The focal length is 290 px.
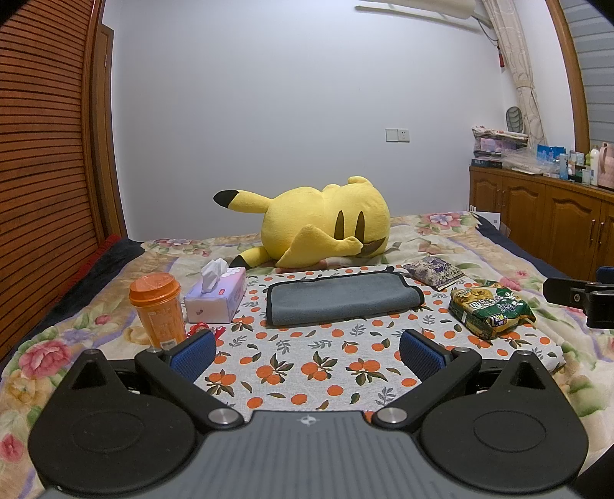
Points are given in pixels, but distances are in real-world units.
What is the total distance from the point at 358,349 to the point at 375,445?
15.79 inches

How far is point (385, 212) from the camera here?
825 mm

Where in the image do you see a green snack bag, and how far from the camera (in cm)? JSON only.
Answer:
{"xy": [489, 309], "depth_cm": 42.8}

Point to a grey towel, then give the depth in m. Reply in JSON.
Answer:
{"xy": [342, 298], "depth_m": 0.582}

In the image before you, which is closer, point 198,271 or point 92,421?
point 92,421

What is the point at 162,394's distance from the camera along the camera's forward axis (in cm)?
7.0

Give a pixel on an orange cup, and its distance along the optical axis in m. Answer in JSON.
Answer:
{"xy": [157, 307], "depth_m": 0.362}

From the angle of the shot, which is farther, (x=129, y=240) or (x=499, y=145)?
(x=499, y=145)

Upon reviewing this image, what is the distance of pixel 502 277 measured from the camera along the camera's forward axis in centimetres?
66.2

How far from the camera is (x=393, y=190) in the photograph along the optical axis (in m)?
1.899

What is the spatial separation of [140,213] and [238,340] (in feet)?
5.928

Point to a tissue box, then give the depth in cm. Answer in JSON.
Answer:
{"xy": [217, 296], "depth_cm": 51.5}

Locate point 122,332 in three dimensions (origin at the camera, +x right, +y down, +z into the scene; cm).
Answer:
(-40.1, 14.4, 50.3)

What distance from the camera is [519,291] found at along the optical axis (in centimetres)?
58.4

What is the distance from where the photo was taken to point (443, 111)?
1701 millimetres

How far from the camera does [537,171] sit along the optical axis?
3.837 feet

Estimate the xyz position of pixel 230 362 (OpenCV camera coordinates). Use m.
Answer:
(-0.123, 0.151, 0.417)

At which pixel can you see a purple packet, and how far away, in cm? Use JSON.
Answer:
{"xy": [436, 271], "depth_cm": 62.9}

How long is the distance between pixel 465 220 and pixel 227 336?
3.604 ft

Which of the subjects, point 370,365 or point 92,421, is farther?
point 370,365

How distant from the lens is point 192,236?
1901mm

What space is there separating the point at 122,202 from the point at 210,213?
72.9cm

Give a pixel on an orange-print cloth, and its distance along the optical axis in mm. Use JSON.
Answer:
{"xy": [307, 369], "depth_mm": 397}
